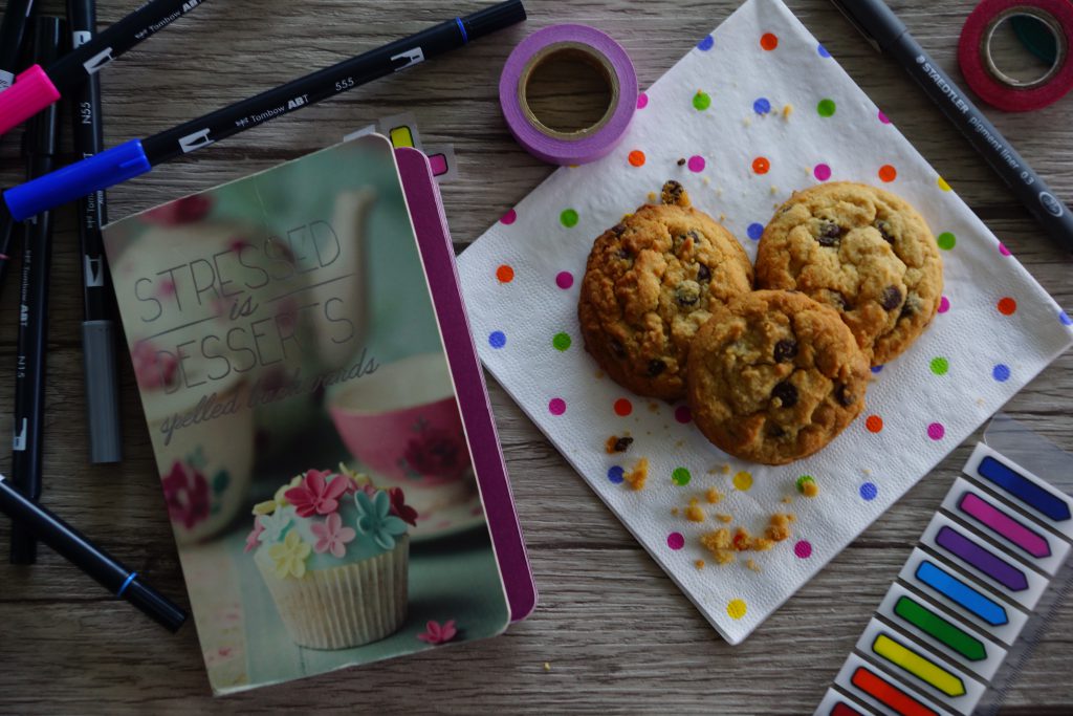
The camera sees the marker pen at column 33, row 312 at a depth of 36.5 centimetres.
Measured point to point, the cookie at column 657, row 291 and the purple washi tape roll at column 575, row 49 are 8.1 centimetres apart.
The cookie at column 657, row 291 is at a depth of 34.9 centimetres.
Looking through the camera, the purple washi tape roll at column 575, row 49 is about 36.2 centimetres away.
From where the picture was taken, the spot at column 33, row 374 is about 36.4 centimetres away.
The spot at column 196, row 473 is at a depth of 34.7 centimetres.
